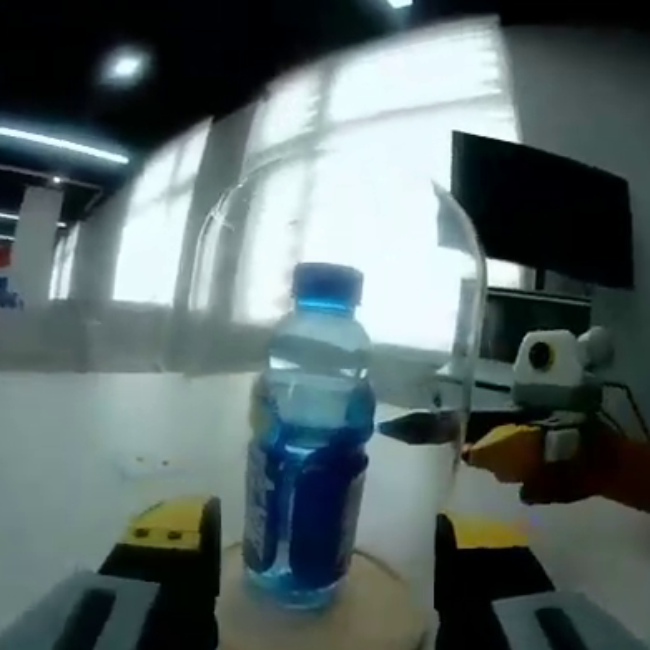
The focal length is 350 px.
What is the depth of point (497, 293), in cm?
98.0
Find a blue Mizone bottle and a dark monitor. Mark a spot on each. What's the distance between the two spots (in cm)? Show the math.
Blue Mizone bottle: pixel (315, 401), depth ≈ 16.5 cm
Dark monitor: pixel (551, 211), depth ≈ 82.6 cm
Gap across the image ≈ 77.4 cm
Depth gap = 82.6 - 16.5 = 66.1 cm
Straight-line distance = √(gap across the image² + depth gap²) = √(77.4² + 66.1²) = 101.8 cm
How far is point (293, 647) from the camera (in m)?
0.144
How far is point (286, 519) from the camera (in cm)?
16.8
